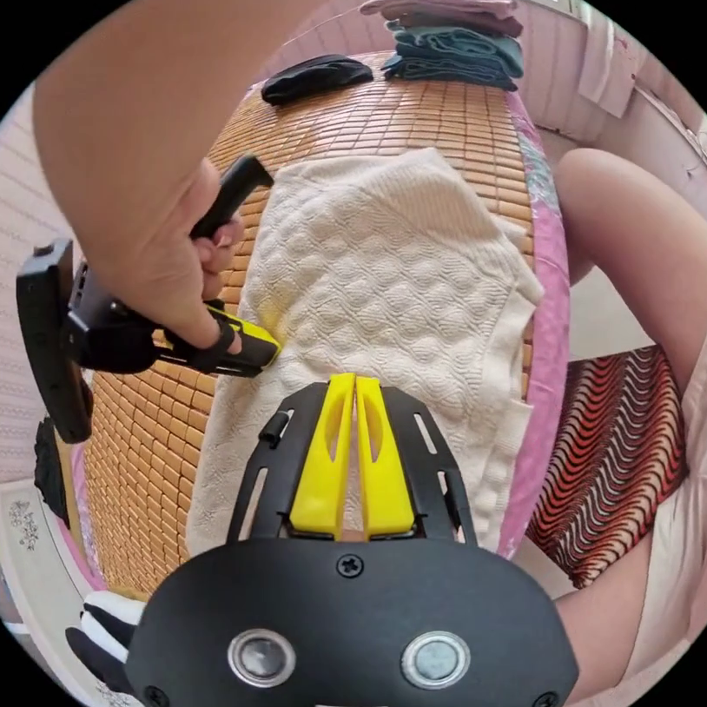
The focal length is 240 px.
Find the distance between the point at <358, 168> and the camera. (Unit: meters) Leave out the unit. 0.245
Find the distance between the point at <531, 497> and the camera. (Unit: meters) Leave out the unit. 0.189
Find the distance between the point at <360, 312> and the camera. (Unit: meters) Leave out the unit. 0.241
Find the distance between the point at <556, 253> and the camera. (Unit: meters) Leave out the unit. 0.230
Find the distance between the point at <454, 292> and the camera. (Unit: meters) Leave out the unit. 0.223
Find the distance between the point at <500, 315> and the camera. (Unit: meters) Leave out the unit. 0.206
